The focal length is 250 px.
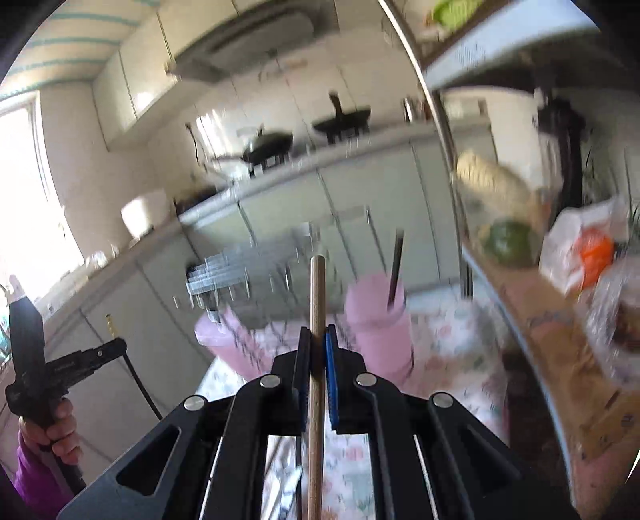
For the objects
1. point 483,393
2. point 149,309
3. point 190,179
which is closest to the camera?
point 483,393

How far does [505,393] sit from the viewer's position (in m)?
0.214

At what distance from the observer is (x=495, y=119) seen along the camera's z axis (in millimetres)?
628

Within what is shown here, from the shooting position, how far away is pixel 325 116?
1.272m

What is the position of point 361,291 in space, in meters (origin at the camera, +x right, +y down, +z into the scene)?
(0.043, 0.019, 0.243)

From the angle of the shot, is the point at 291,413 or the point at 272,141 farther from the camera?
the point at 272,141

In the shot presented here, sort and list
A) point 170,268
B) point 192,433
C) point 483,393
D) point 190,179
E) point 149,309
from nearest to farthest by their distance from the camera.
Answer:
1. point 192,433
2. point 483,393
3. point 149,309
4. point 170,268
5. point 190,179

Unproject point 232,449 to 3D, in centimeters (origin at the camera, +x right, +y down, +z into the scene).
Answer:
(-2.2, 4.5, 4.8)

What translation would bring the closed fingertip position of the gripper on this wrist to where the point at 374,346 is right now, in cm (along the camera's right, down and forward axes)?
(5.3, 3.5, 10.0)

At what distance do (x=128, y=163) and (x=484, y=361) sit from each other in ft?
7.052

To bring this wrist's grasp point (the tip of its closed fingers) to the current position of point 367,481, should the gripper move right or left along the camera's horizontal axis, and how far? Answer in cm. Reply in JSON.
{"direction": "right", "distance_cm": 5.4}

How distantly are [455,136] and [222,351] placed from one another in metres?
1.040

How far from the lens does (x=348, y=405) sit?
0.071 metres

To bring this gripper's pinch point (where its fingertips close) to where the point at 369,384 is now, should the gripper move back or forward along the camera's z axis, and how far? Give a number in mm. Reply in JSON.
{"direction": "back", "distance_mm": 53}

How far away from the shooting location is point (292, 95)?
4.008 feet

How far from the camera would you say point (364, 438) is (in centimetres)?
25.4

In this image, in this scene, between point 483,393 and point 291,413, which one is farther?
point 483,393

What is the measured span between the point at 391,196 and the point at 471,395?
2.784ft

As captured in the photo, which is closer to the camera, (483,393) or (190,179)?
(483,393)

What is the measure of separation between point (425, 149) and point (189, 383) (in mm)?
1433

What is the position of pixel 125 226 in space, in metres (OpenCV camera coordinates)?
(-1.278, -0.308, 1.243)

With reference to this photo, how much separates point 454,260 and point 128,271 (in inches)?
56.73

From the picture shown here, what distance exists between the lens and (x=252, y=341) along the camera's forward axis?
13.25 inches

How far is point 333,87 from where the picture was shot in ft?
3.828

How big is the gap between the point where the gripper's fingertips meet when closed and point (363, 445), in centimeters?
21.9

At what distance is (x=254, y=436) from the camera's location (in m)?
0.054

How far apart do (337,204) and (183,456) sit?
1.011 m
